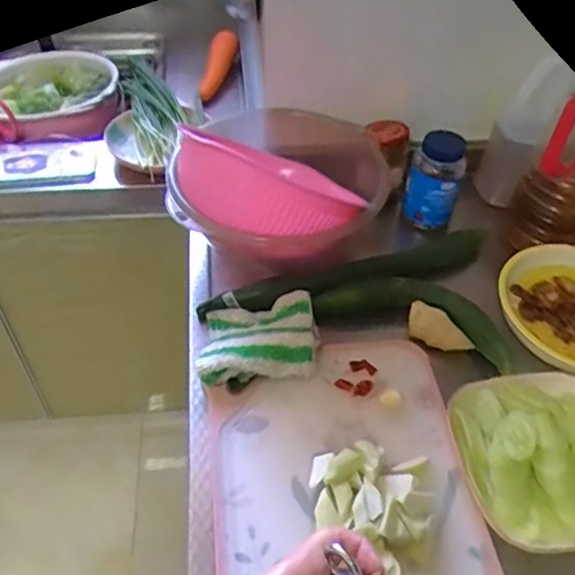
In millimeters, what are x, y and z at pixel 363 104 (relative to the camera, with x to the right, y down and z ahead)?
(114, -273, 898)

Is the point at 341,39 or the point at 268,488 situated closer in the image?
the point at 268,488

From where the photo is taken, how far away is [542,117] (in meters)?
0.795

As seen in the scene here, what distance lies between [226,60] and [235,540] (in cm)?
84.1

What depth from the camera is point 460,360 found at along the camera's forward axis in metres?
0.699

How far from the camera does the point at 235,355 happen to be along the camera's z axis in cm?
64.5

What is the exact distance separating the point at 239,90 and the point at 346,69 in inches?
10.94

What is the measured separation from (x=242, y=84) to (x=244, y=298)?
477 millimetres

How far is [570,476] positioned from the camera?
1.835 ft

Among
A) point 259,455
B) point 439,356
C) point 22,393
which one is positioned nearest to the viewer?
point 259,455

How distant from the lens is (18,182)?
866mm

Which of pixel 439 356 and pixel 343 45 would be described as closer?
pixel 439 356

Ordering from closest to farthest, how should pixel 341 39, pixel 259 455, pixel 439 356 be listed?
pixel 259 455 → pixel 439 356 → pixel 341 39

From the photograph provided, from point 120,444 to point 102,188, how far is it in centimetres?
79.7

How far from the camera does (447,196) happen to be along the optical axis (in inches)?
31.32

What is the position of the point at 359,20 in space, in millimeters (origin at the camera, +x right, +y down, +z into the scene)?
(96, -356, 804)

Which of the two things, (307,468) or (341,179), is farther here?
(341,179)

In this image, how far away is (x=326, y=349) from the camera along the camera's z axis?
0.669m

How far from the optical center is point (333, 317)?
0.736 meters

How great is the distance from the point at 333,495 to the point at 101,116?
2.703 feet

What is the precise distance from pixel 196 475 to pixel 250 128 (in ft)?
1.867

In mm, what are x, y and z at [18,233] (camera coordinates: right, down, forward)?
(-444, -89, 992)

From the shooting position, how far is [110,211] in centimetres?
98.9
